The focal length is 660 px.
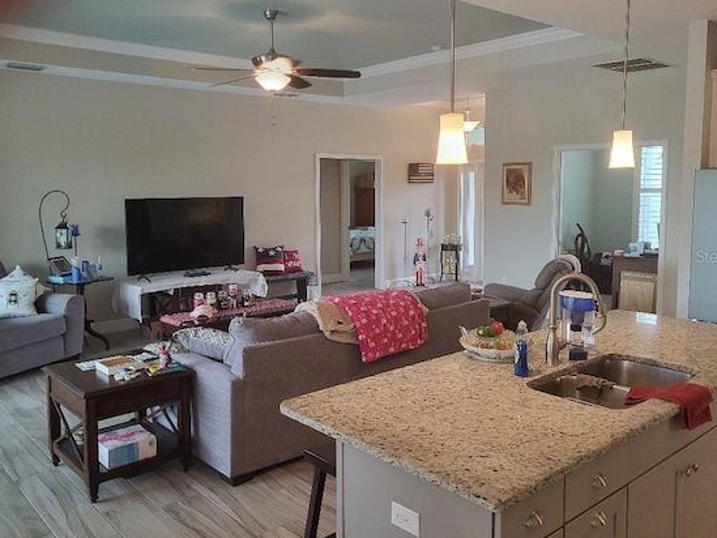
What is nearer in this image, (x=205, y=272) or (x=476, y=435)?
(x=476, y=435)

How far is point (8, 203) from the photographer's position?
245 inches

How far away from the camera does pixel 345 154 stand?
917cm

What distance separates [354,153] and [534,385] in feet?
23.2

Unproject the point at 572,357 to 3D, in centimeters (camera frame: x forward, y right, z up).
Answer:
(283, 92, -38)

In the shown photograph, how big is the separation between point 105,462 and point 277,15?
149 inches

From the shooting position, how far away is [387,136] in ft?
31.9

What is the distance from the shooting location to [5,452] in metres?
3.95

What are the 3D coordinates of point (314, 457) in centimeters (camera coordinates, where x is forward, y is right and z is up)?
(263, -18, -75)

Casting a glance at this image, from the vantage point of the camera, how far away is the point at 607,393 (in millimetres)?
2706

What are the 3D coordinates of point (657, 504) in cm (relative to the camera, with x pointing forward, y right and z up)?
(229, 103, -81)

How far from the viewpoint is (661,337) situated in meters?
3.26

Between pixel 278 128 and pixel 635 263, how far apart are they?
15.2ft

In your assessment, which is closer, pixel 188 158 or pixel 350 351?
pixel 350 351

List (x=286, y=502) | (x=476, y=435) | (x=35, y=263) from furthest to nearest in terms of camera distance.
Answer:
1. (x=35, y=263)
2. (x=286, y=502)
3. (x=476, y=435)

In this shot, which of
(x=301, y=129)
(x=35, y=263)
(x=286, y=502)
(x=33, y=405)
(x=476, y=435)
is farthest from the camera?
(x=301, y=129)

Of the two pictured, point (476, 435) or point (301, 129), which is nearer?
point (476, 435)

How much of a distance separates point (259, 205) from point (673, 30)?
5202 mm

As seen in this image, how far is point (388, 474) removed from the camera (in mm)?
1996

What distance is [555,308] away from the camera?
277 cm

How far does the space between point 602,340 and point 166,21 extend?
15.0 feet

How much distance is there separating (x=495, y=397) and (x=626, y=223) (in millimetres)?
8271

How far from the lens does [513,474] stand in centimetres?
176
